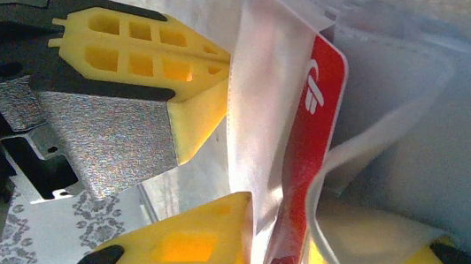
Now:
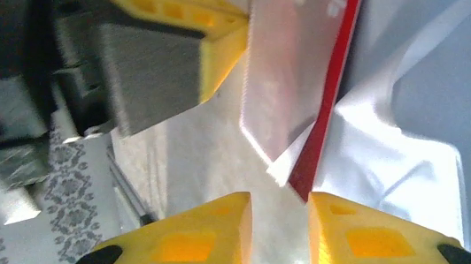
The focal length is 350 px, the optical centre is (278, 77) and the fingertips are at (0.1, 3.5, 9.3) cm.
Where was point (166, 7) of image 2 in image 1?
[133, 61]
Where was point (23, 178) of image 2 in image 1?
out of view
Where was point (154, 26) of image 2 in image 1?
[109, 89]
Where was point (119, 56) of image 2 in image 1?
[72, 122]
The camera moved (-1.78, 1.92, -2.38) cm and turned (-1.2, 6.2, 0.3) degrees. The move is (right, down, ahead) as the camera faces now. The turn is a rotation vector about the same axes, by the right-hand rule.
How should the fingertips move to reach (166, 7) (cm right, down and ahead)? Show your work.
Same point in image 1: (133, 61)
Lens distortion: small
Corrected for the turn = (133, 61) rotated by (1.2, -6.2, -0.3) degrees = (86, 53)
Disparity in x = 86 - 166 = -80 px
Pixels from centre = 86 - 278 = -192 px
Depth = (focal length × move right - pixels from centre × move ahead) / disparity = (350 × (-1.78) - (-192) × (-2.38)) / (-80) = (-623 - 456.96) / (-80) = -1079.96 / (-80) = 13.5 cm
Right of the camera = (x - centre x) × depth / focal length = (166 - 278) × 13.5 / 350 = -4.3 cm
Down from the camera = (y - centre y) × depth / focal length = (7 - 77) × 13.5 / 350 = -2.7 cm
From the fingertips = (right, down, depth) - fingertips = (-4.3, -2.7, 13.5) - (0.1, 3.5, 9.3) = (-4.4, -6.2, 4.2) cm
Is that point where the fingertips would close? no
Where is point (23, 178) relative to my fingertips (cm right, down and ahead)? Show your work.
Same point in image 1: out of view, so can't triangulate
Estimated depth ≈ 10.6 cm
Right of the camera = (x - centre x) × depth / focal length = (23 - 278) × 10.6 / 350 = -7.7 cm
Down from the camera = (y - centre y) × depth / focal length = (178 - 77) × 10.6 / 350 = 3.1 cm
From the fingertips = (right, down, depth) - fingertips = (-7.7, 3.1, 10.6) - (0.1, 3.5, 9.3) = (-7.8, -0.4, 1.3) cm
Is that point where the fingertips would close? no
